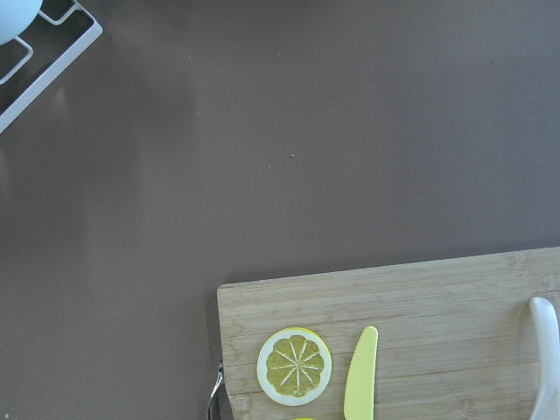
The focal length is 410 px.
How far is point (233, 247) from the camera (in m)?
0.346
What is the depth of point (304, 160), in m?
0.354
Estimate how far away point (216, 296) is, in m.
0.341
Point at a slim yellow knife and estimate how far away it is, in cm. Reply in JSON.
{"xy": [359, 395], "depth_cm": 31.4}
